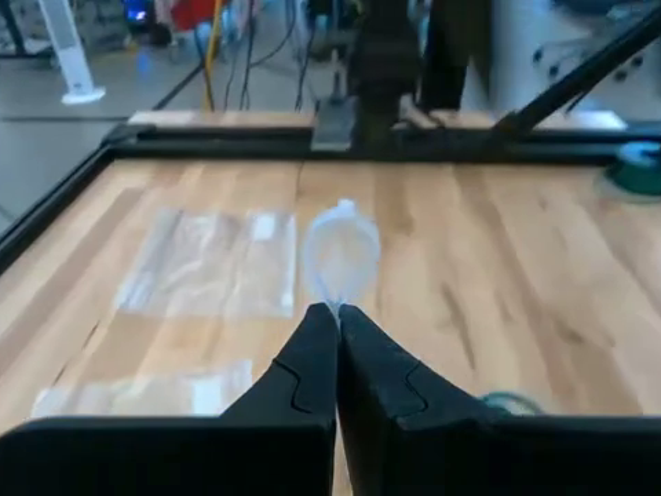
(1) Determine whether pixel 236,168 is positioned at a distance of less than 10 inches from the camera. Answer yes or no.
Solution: no
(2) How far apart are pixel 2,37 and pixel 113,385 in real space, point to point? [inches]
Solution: about 187 inches
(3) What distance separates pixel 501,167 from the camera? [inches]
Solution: about 23 inches
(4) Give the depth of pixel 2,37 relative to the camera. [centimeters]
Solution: about 367 centimeters
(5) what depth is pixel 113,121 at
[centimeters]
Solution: about 264 centimeters
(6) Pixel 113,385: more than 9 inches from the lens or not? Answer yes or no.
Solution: yes
